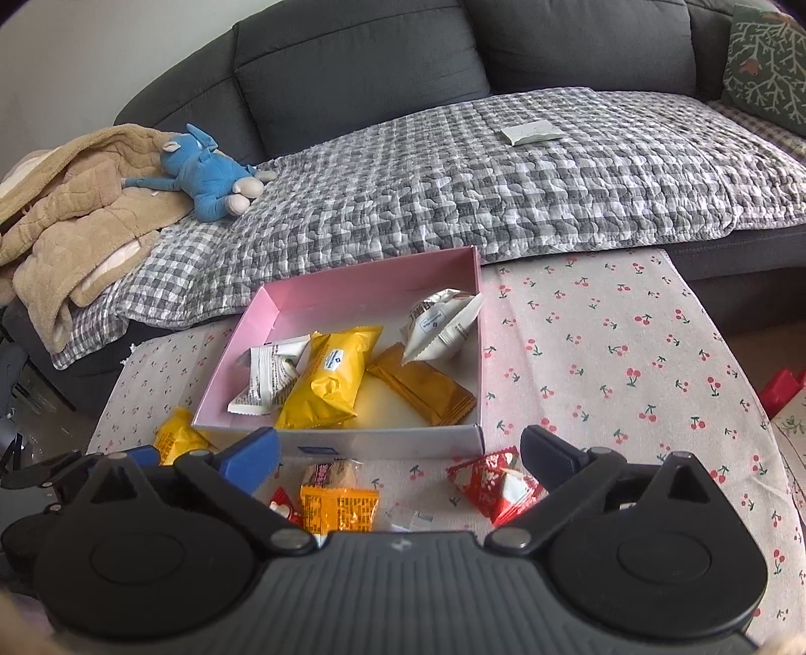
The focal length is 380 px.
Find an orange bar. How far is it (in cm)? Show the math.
Location: (423, 391)
Opposite edges: (408, 403), (434, 367)
Apparent size = sqrt((434 - 408)^2 + (403 - 367)^2) = 44 px
Real size ≈ 3.6 cm
Distance from the camera = focal length * real size / apparent size = 380 * 3.6 / 44 = 31.1 cm
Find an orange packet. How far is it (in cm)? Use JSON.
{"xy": [338, 504], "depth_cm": 22.0}
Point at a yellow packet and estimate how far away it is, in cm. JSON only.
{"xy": [330, 378], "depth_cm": 29.2}
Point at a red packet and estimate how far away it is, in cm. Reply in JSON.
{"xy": [496, 479], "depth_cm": 20.8}
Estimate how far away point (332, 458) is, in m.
0.286
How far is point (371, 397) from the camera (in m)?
0.320
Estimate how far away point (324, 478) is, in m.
0.253
